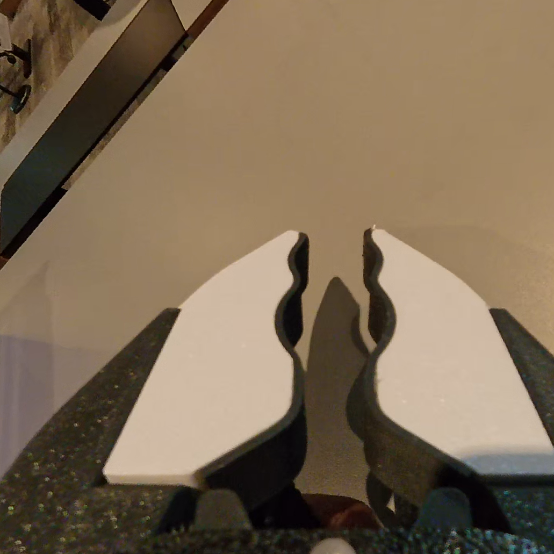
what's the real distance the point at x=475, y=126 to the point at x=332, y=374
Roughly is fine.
0.10 m
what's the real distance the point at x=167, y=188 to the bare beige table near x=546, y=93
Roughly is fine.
0.21 m
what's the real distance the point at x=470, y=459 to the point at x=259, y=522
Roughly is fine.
0.12 m
